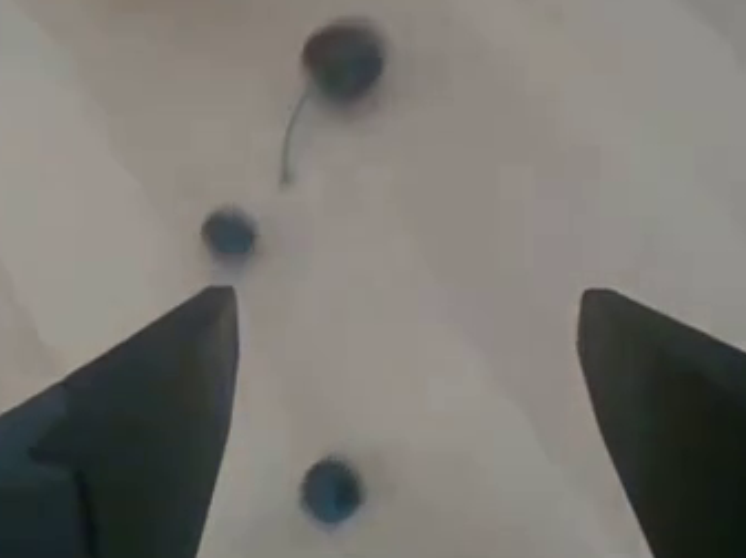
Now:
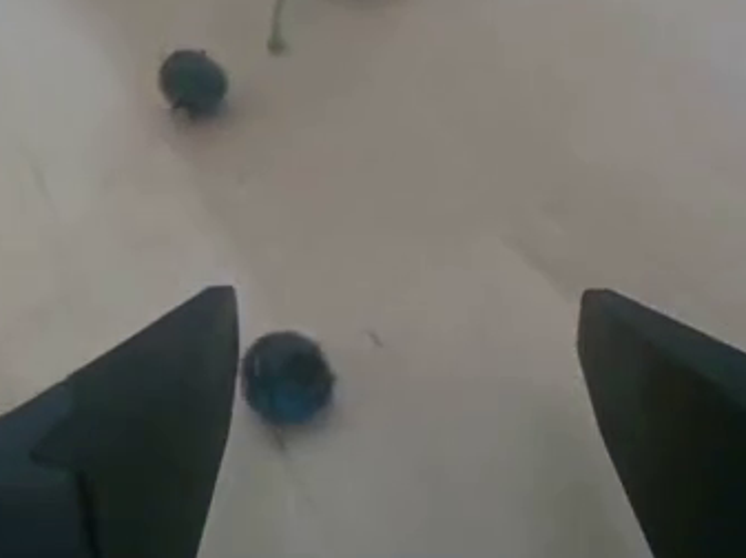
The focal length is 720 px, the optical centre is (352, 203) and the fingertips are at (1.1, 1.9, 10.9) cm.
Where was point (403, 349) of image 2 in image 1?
[430, 452]
